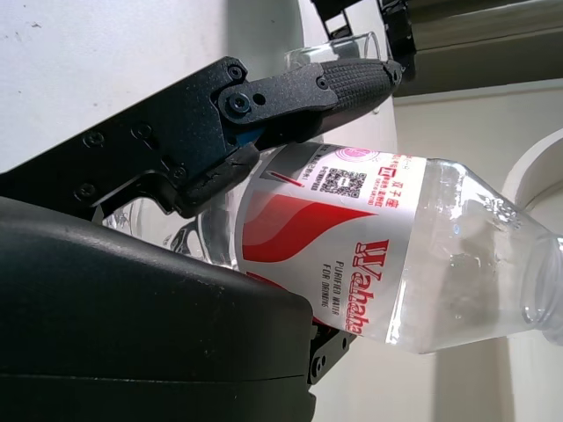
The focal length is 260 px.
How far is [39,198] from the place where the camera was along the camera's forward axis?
5.9 centimetres

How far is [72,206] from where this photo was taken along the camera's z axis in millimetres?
61

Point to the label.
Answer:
(343, 237)
